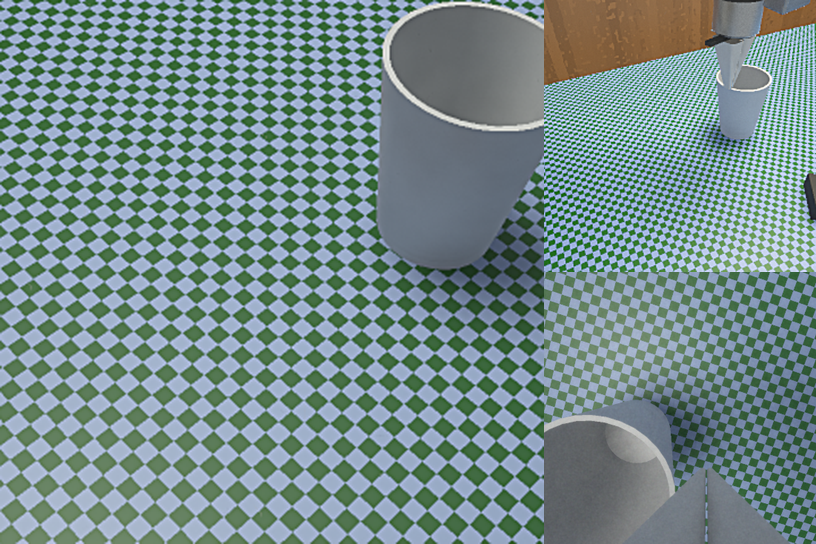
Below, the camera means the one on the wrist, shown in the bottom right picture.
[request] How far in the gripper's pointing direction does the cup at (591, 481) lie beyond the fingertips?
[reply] 70 mm.
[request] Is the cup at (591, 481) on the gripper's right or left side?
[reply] Left.
